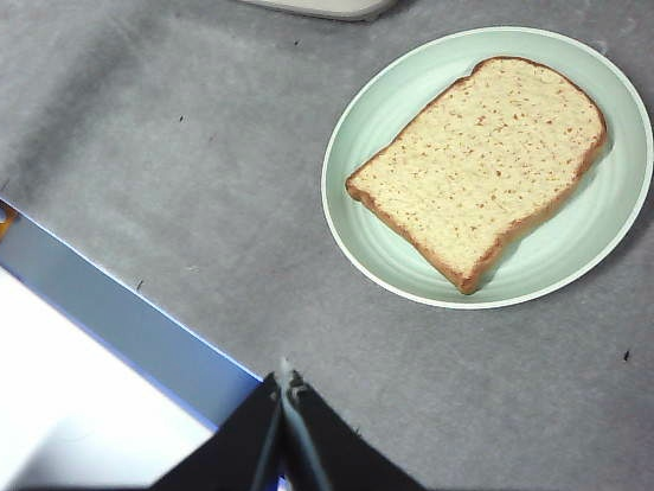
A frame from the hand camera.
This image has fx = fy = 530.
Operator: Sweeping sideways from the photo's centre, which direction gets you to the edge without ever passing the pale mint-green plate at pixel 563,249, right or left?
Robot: left
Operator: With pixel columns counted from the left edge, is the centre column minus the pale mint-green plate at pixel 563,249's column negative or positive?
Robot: negative
